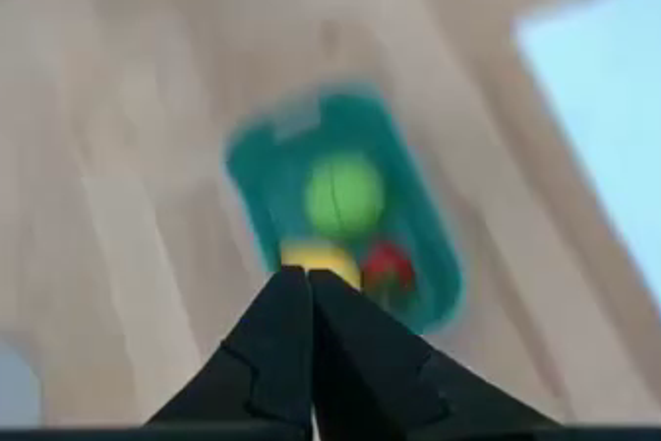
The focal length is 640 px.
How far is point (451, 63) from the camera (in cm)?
42.1
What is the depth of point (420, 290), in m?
0.383
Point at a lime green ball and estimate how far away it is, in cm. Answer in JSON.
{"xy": [349, 184], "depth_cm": 40.0}
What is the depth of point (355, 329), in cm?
8.1
